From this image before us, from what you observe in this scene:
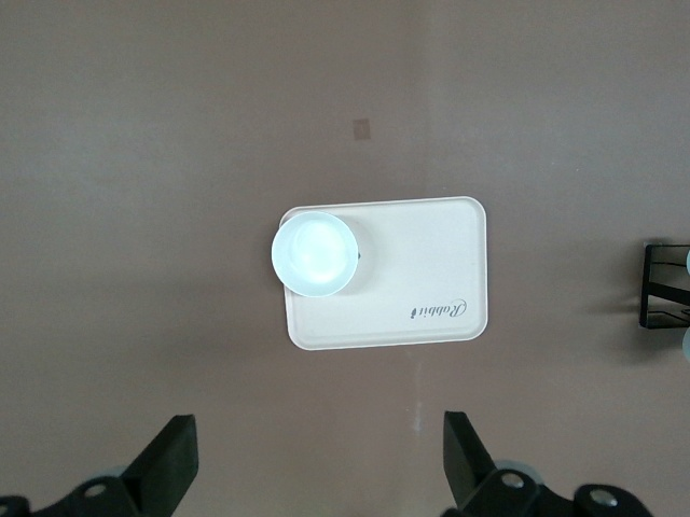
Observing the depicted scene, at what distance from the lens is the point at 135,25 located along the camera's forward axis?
0.581m

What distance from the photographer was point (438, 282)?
635 millimetres

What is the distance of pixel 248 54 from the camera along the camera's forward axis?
0.587 metres

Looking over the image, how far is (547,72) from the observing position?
1.946ft

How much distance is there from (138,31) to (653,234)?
0.811m

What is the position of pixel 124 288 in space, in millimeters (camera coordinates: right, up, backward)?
(-341, -38, -634)

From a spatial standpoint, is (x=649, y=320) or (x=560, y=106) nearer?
(x=560, y=106)

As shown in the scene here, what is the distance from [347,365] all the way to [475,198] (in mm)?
321

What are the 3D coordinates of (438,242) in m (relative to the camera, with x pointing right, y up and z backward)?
(0.134, 0.030, -0.626)

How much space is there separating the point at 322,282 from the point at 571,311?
1.275 feet

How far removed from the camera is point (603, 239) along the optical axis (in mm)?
629

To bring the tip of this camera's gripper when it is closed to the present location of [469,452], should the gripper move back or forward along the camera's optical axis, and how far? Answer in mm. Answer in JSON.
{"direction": "back", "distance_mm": 45}

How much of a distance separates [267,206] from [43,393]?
0.466 metres

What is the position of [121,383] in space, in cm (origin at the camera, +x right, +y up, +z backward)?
(-35.8, -19.1, -65.4)

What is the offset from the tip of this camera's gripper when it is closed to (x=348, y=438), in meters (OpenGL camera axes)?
(0.011, -0.221, -0.506)

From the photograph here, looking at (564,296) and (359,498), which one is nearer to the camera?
(564,296)

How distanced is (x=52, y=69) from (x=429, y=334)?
67.1 centimetres

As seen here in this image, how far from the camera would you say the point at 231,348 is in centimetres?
64.8

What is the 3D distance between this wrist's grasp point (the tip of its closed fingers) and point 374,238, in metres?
0.474

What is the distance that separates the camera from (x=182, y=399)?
659 mm

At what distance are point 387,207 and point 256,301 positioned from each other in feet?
0.801

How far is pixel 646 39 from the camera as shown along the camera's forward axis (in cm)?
58.8

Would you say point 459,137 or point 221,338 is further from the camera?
point 221,338

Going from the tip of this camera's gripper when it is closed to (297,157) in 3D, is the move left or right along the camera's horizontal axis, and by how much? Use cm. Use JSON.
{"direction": "left", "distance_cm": 6.4}

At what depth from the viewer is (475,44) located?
0.587 meters
